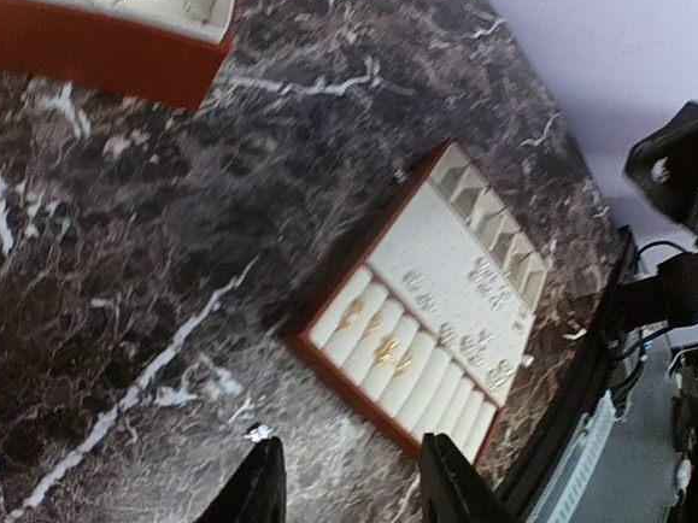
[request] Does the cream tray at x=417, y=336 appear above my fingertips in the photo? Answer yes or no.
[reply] Yes.
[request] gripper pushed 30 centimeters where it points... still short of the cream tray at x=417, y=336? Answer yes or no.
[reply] No.
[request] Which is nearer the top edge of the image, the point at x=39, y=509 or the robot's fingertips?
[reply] The robot's fingertips.
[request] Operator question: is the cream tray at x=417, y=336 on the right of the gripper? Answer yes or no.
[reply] Yes.
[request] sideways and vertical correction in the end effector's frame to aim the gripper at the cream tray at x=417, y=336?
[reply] 4.0 centimeters to the right / 6.5 centimeters down.
